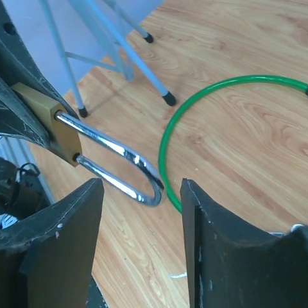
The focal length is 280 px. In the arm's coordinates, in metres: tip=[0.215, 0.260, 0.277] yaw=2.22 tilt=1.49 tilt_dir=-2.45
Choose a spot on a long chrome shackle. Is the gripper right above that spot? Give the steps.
Long chrome shackle: pixel (119, 168)
Spot straight below the gripper: (234, 274)
Error right in the picture: about -0.178 m
Error up in the picture: about 0.199 m
Picture right, in the arm's axes = (cos(yaw), sin(yaw)) = (cos(2.22), sin(2.22)) = (-0.605, 0.797)
Picture up, in the arm's axes = (-sin(yaw), cos(yaw)) = (-0.797, -0.605)
Move = error right * picture right + error up * picture up = -0.178 * (-0.605, 0.797) + 0.199 * (-0.797, -0.605) = (-0.051, -0.262) m
New position = tip + move = (0.215, 0.260) + (-0.051, -0.262) = (0.164, -0.002) m
Length of the move = sqrt((-0.051)^2 + (-0.262)^2) = 0.267 m
Lined up (within 0.02 m)? 0.267 >= 0.02, so no
